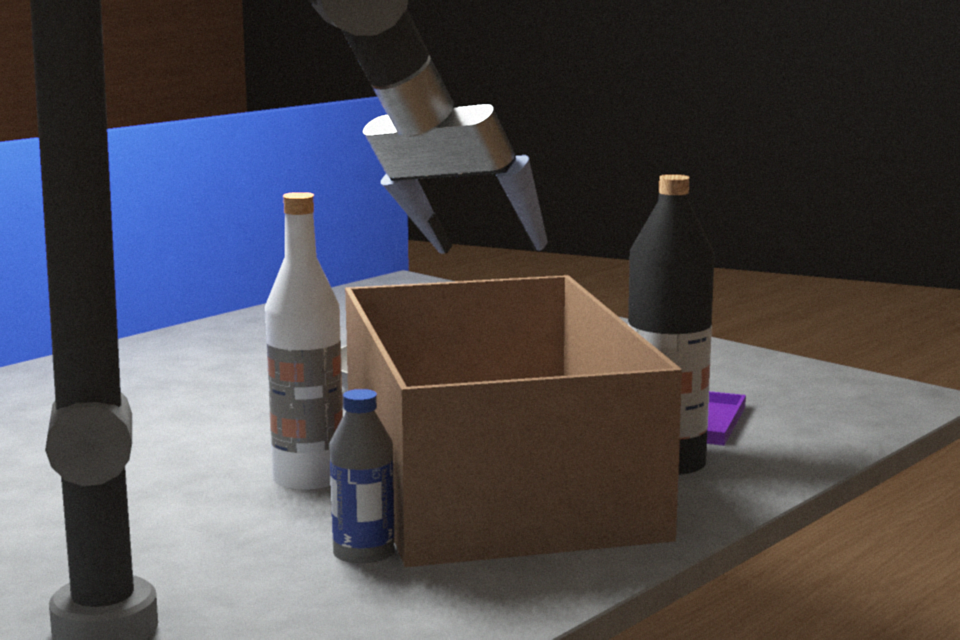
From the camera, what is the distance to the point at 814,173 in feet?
16.072

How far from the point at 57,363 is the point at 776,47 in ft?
13.262

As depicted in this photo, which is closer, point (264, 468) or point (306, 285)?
point (306, 285)

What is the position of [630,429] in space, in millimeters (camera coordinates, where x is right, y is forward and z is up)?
(138, 1350, -101)

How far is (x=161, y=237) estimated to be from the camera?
2095mm

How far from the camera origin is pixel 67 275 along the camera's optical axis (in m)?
1.113

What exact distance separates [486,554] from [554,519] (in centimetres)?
7.0

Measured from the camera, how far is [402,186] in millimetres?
1191

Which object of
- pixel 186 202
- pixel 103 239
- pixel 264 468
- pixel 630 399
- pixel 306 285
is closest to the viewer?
pixel 103 239

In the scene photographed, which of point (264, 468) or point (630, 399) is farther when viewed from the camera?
point (264, 468)

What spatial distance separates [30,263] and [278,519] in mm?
694

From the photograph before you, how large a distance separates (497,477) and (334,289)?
1.059 m

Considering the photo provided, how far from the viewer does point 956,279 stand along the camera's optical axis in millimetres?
4798

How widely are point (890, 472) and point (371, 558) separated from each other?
61.9 centimetres

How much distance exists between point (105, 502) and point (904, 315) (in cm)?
369.4

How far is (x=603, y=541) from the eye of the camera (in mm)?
1374

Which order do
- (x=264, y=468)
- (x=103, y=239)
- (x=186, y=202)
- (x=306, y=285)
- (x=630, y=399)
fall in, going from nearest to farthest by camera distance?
(x=103, y=239) < (x=630, y=399) < (x=306, y=285) < (x=264, y=468) < (x=186, y=202)

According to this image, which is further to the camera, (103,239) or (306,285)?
(306,285)

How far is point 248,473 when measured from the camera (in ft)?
5.135

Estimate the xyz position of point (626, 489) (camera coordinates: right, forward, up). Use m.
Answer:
(0.136, 1.365, -0.157)

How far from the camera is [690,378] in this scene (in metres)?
1.532

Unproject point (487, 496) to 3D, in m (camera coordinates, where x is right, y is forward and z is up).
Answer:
(0.007, 1.336, -0.160)

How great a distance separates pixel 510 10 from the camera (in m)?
5.187
